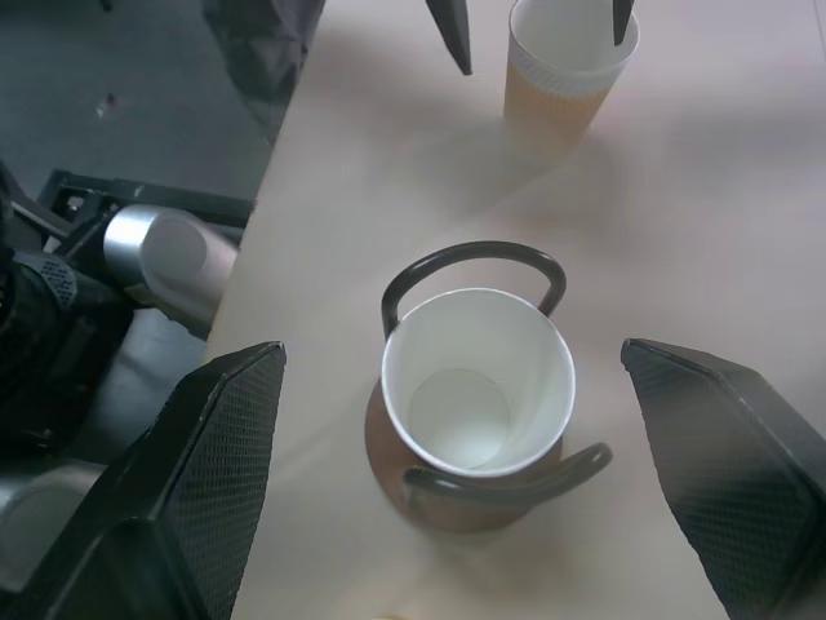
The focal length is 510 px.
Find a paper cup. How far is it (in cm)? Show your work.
Location: (565, 63)
Endpoints: (507, 74), (613, 81)
Size in the image = √((613 − 507)² + (81 − 74)²) = 106 px
Physical size ≈ 6.0 cm
Depth = focal length × physical size ÷ size in the image = 510 × 6.0 ÷ 106 = 28.9 cm
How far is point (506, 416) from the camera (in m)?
0.273
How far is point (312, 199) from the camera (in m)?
0.337
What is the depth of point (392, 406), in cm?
19.4
